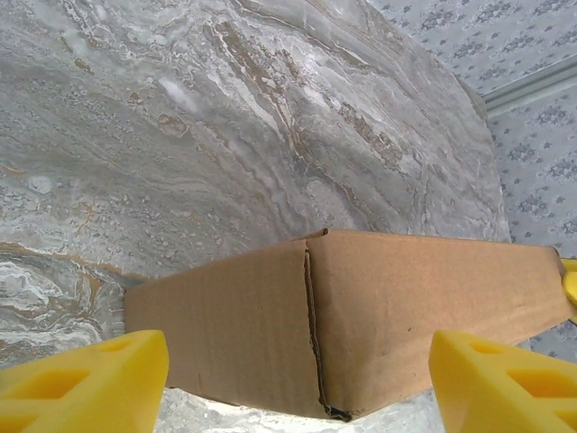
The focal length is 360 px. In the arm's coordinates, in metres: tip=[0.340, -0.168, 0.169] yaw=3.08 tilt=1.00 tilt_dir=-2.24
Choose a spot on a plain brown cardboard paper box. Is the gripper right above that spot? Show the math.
Plain brown cardboard paper box: at (315, 325)
Where the gripper would land: (120, 341)
Offset right in the image ~ 0.010 m
Offset up in the image ~ 0.007 m
Image right, in the arm's axes = (cos(yaw), sin(yaw)) = (cos(3.08), sin(3.08)) = (-0.998, 0.062)
Image up, in the arm's axes = (-sin(yaw), cos(yaw)) = (-0.062, -0.998)
Move = offset right * image right + offset up * image up = 0.010 * (-0.998, 0.062) + 0.007 * (-0.062, -0.998) = (-0.010, -0.006) m
New position = tip + move = (0.340, -0.168) + (-0.010, -0.006) = (0.330, -0.174) m
Length of the move = sqrt((-0.010)**2 + (-0.006)**2) = 0.012 m
Lined up (within 0.02 m)? 0.012 < 0.02, so yes
